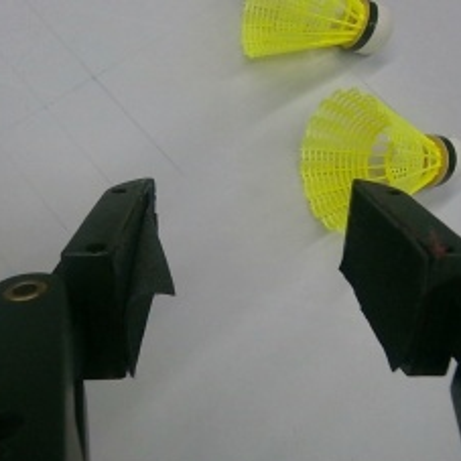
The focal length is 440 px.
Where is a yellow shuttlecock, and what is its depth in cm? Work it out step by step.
Pixel: (287, 25)
Opposite edges: (242, 29), (390, 29)
Span in pixels = 390 - 242 = 148 px
Real span ~ 8.2 cm
Depth = focal length * real span / span in pixels = 440 * 8.2 / 148 = 24.4 cm
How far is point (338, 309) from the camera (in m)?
0.212
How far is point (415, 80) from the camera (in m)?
0.260
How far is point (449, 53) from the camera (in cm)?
26.9
